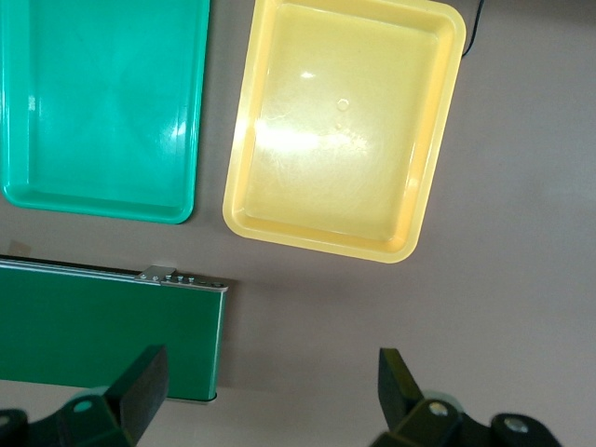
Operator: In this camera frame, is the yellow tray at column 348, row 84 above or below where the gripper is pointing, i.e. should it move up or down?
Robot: up
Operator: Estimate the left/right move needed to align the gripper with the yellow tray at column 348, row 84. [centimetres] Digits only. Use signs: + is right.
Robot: +7.8
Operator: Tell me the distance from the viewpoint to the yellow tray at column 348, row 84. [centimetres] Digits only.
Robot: 47.8
